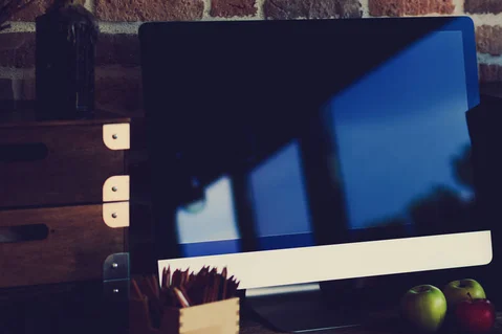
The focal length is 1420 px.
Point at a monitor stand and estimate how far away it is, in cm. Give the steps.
Position in the image: (302, 308)
Endpoints: (245, 301), (362, 316)
Size in the image = √((362 - 245)² + (316 - 301)²) = 118 px
Real size ≈ 21.3 cm
Distance = focal length × real size / size in the image = 1420 × 21.3 / 118 = 256.3 cm
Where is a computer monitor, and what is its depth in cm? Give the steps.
Position in the image: (312, 152)
Endpoints: (149, 142), (470, 161)
Size in the image = √((470 - 149)² + (161 - 142)²) = 322 px
Real size ≈ 56.4 cm
Distance = focal length × real size / size in the image = 1420 × 56.4 / 322 = 248.7 cm
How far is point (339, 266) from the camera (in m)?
2.500
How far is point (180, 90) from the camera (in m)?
2.409
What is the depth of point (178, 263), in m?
2.406
